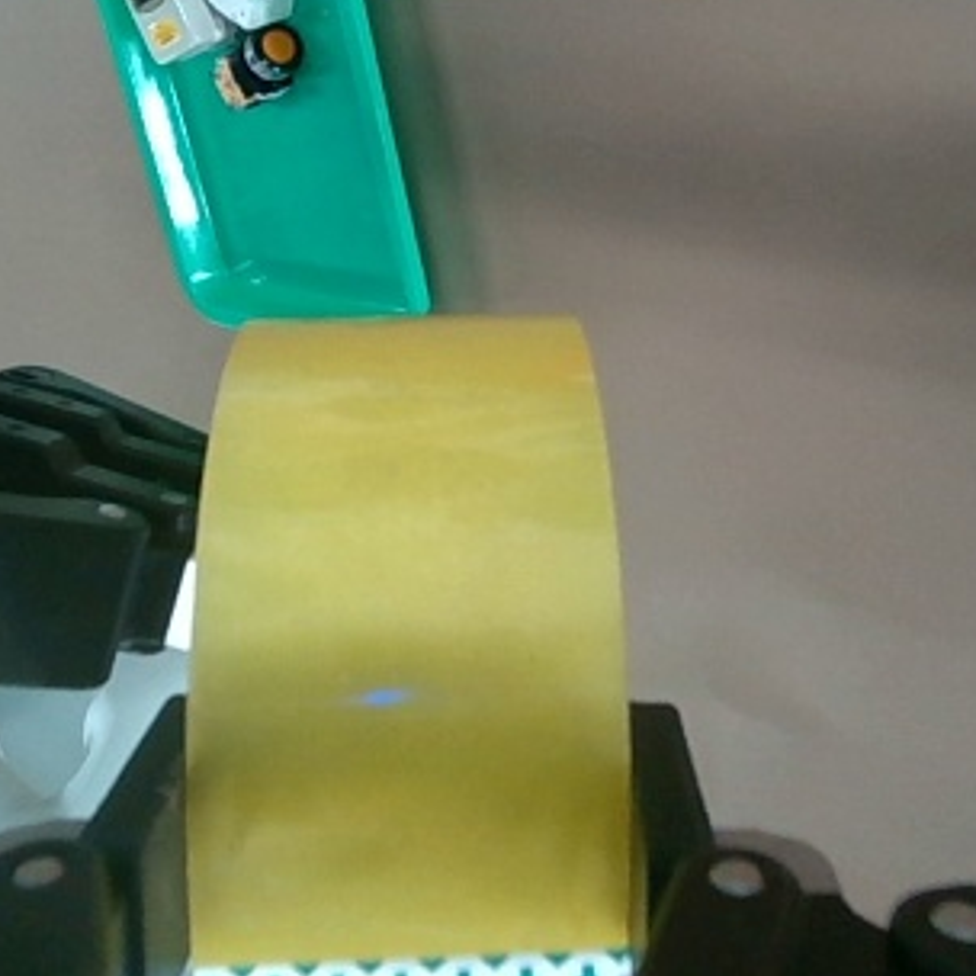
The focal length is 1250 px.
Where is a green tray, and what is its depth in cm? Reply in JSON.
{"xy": [280, 197], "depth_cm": 87.2}
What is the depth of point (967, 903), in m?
0.107
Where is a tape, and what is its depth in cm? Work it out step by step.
Position in the image: (409, 794)
Edges: (189, 701), (623, 696)
Size in the image = √((623 - 189)² + (701 - 696)²) = 434 px
Actual size ≈ 5.0 cm
Distance from the camera = focal length · actual size / size in the image = 1250 · 5.0 / 434 = 14.4 cm
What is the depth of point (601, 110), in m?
0.660
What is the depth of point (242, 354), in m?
0.171
